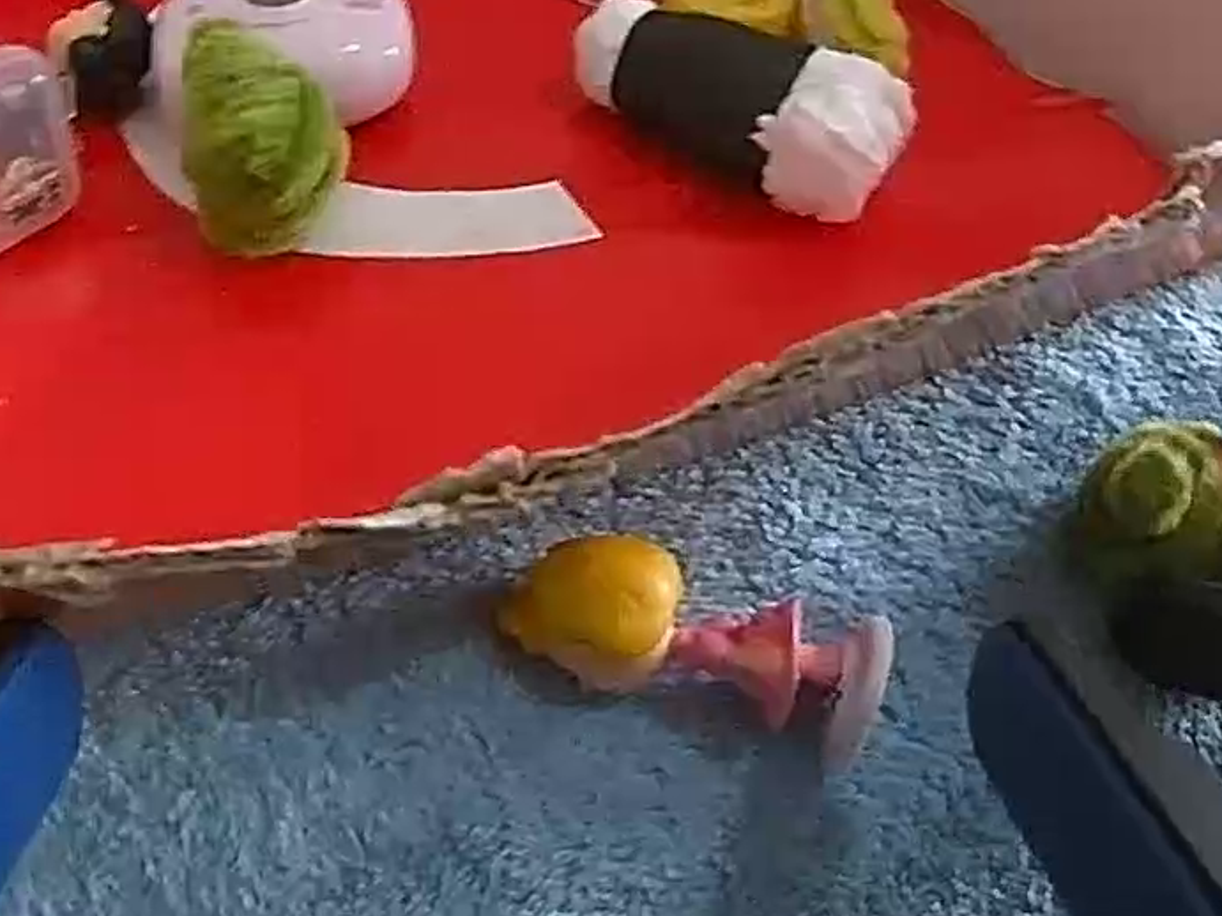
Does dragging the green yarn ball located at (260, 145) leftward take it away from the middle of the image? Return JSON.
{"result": "yes"}
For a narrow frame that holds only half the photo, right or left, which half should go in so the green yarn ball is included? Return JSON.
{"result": "left"}
